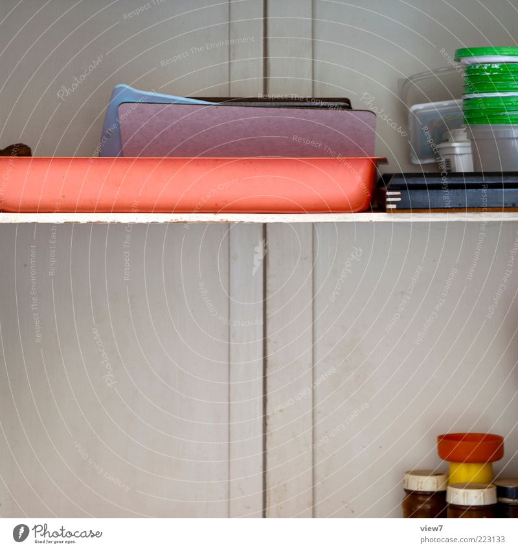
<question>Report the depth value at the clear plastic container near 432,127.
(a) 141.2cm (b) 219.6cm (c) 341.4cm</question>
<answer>a</answer>
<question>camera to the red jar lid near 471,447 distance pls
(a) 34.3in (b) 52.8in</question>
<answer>b</answer>
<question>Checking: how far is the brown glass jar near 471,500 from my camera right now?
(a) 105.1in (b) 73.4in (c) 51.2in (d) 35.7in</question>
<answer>c</answer>
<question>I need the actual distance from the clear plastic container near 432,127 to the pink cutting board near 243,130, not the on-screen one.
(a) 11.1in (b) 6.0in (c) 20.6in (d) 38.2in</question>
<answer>a</answer>
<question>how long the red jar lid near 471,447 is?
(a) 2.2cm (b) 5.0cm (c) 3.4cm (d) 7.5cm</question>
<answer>d</answer>
